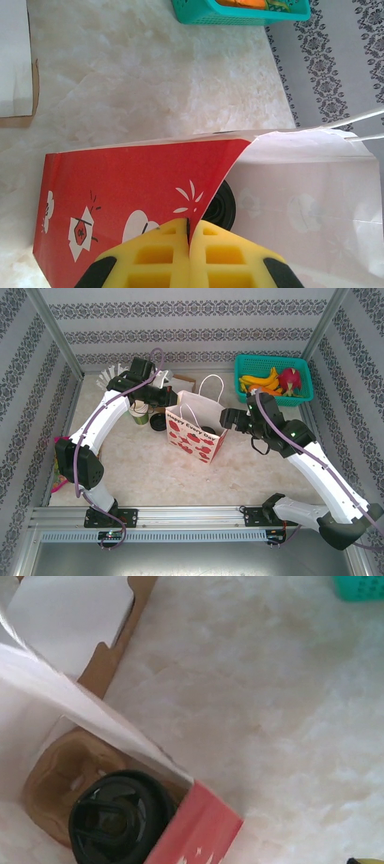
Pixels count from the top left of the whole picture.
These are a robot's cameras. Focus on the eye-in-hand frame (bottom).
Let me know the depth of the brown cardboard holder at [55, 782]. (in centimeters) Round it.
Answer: 38
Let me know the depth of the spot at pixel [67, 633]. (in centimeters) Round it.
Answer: 47
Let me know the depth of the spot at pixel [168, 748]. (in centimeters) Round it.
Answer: 42
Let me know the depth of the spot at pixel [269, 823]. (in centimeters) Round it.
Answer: 36
